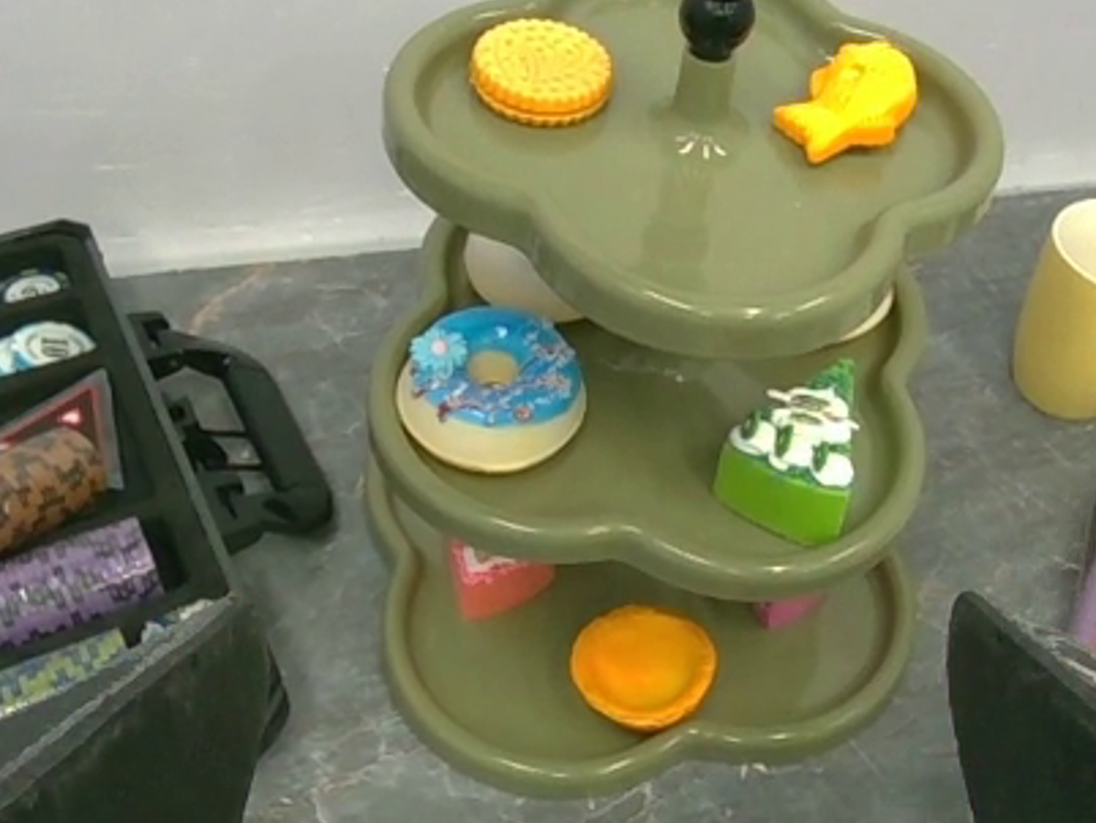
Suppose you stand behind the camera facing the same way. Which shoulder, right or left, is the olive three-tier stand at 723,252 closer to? right
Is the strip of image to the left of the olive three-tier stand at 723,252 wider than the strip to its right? yes
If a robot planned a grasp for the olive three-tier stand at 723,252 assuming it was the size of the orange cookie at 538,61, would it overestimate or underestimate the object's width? underestimate
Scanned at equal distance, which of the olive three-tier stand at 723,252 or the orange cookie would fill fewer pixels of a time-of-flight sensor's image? the orange cookie
